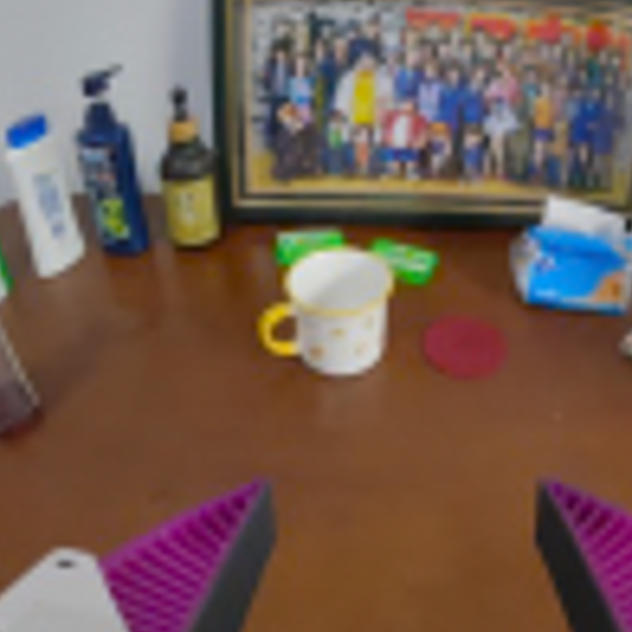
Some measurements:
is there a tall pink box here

Nope.

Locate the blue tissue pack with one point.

(570, 280)

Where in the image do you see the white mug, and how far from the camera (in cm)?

(338, 312), 48.4 centimetres

